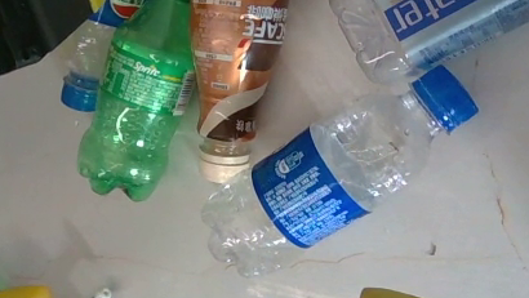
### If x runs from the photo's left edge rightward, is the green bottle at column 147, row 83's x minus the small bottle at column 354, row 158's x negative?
Yes

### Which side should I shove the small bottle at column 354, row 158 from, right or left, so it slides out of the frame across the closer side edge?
Left

